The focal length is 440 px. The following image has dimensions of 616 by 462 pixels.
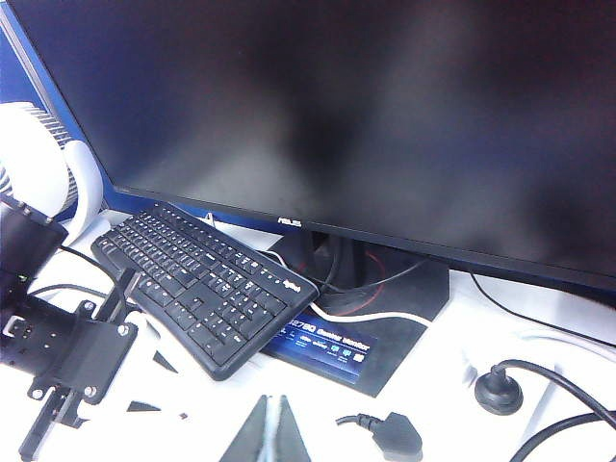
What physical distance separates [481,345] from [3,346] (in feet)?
1.394

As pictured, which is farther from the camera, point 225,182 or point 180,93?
point 225,182

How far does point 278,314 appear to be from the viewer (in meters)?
0.487

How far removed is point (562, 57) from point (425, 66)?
7.5 cm

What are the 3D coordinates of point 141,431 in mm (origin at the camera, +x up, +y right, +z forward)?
(-206, -176, 449)

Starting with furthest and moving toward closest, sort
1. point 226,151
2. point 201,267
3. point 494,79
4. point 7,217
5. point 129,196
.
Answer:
point 129,196 > point 201,267 > point 226,151 > point 7,217 > point 494,79

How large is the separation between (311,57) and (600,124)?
0.610 feet

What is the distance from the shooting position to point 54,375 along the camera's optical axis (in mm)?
346

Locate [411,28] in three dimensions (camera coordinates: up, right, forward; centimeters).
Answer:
(12.1, 5.9, 26.5)

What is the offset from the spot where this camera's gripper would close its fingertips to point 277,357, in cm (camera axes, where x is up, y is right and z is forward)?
(-10.5, -3.1, 39.0)

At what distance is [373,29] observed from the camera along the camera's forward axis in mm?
277

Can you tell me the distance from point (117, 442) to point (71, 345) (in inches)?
5.97

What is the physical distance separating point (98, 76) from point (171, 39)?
14.0 centimetres

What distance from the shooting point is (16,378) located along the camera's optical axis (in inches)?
21.58

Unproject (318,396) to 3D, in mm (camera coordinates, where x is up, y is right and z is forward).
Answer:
(-167, 5, 440)

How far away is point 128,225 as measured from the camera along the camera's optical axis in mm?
756

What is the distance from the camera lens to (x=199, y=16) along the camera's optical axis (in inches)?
13.40

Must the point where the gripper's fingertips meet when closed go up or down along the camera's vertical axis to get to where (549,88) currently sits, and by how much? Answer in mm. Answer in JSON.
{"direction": "up", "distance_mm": 117}

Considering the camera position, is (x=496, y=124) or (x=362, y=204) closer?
(x=496, y=124)

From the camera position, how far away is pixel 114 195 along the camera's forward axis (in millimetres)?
864

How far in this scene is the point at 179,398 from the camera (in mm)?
472

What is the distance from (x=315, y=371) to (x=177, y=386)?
0.157m

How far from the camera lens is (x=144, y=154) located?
0.515 m

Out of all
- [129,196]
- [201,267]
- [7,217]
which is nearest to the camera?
[7,217]

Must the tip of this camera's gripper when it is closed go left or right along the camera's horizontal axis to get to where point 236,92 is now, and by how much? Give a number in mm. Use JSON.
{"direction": "left", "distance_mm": 57}

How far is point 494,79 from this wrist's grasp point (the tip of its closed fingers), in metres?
0.237

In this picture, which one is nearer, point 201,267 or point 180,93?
point 180,93
